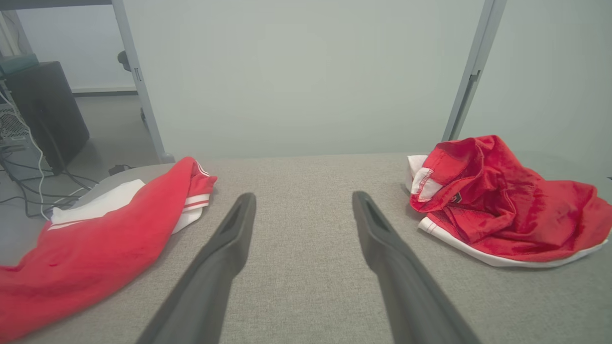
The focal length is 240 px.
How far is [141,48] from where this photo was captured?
66.1cm

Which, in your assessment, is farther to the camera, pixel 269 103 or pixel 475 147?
pixel 269 103

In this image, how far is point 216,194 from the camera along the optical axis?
0.390 m

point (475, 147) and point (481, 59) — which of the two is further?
point (481, 59)

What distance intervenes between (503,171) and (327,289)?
0.840 ft

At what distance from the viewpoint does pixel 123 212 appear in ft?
0.931

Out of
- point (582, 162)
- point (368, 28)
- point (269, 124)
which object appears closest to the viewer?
point (368, 28)

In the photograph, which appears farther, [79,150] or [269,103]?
[79,150]

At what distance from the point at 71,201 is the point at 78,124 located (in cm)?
75.4

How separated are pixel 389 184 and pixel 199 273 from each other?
0.389 metres

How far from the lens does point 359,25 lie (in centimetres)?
68.1

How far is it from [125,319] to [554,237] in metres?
0.470

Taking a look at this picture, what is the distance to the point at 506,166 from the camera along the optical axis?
0.955ft

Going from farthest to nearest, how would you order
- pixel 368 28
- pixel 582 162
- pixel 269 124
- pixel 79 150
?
pixel 79 150 → pixel 582 162 → pixel 269 124 → pixel 368 28

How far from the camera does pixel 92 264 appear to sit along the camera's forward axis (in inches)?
9.10

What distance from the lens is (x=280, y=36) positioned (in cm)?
67.6

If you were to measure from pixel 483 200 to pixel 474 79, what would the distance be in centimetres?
66.5

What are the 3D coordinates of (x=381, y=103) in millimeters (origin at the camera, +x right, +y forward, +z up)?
(244, 800, 221)

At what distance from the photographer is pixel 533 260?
0.849ft

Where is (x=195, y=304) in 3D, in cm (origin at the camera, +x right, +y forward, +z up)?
(-2.7, 5.9, -3.3)

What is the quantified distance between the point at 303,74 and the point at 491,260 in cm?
64.3

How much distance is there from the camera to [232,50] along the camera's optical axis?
68.1 cm

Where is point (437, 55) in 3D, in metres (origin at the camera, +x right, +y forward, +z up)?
(0.398, 0.739, 0.354)
